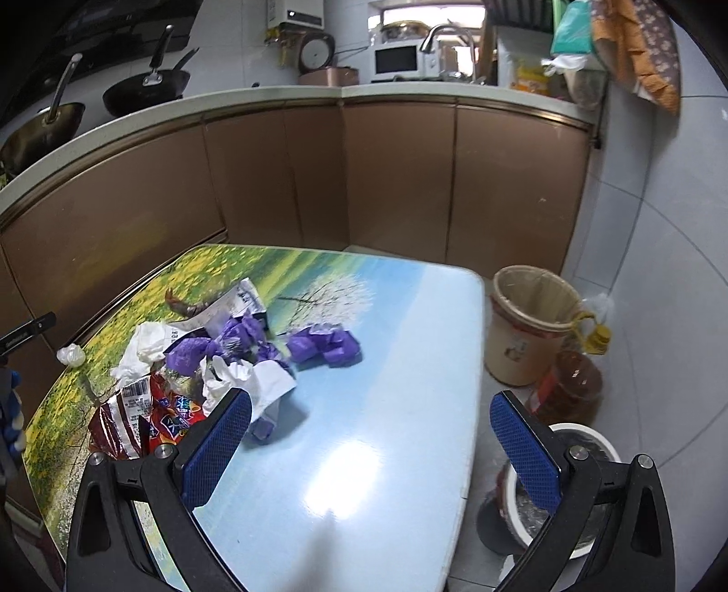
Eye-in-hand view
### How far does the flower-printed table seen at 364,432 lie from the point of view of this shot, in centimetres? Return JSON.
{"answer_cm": 21.3}

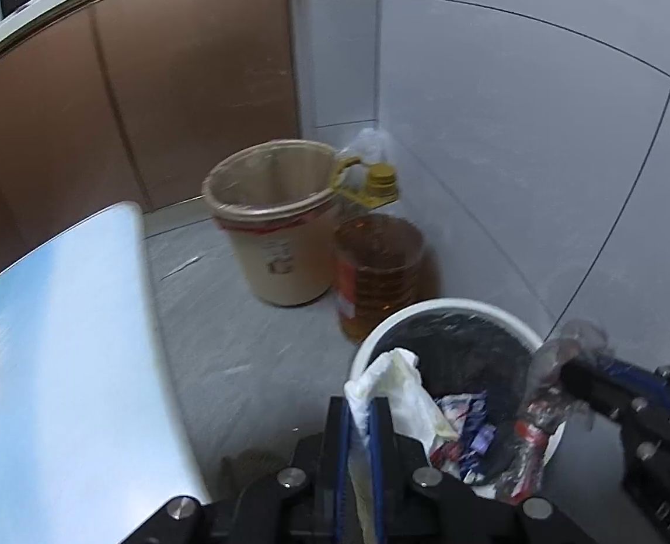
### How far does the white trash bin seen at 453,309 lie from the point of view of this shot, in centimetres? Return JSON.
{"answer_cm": 42.7}

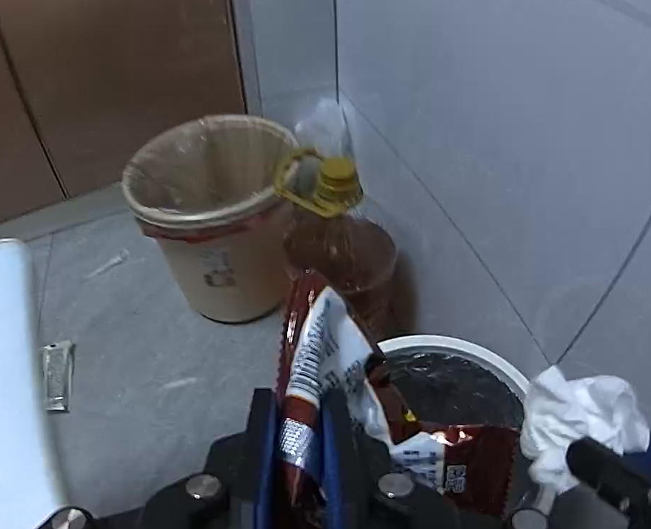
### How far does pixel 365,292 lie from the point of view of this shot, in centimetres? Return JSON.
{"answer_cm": 55.2}

